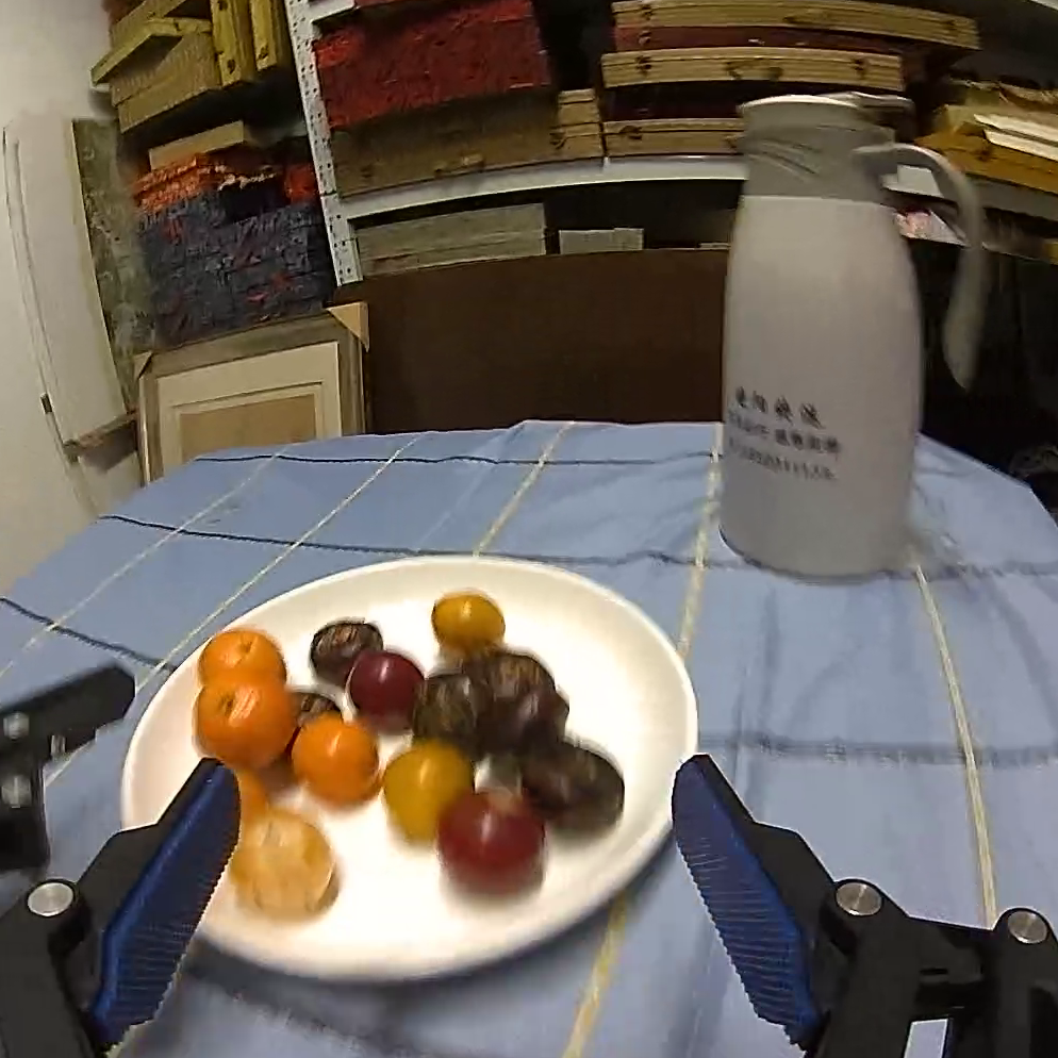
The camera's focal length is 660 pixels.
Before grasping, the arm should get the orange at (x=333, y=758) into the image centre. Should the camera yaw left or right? Left.
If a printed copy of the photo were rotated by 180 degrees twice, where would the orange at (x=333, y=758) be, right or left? Left.
